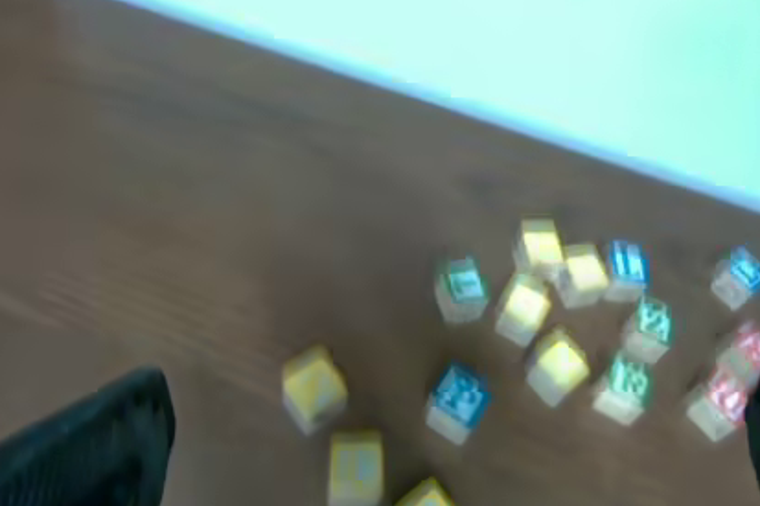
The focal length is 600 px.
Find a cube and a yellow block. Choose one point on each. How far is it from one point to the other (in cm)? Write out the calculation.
Cube: pixel (313, 383), depth ≈ 38.0 cm
Yellow block: pixel (558, 352), depth ≈ 43.4 cm
Gap across the image ≈ 16.5 cm
Depth gap = 43.4 - 38.0 = 5.4 cm
Straight-line distance = √(gap across the image² + depth gap²) = √(16.5² + 5.4²) = 17.4 cm
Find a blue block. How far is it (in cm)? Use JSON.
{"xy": [748, 273], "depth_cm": 52.9}
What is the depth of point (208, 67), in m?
0.605
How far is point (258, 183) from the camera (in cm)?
51.7
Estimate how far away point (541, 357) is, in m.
0.430
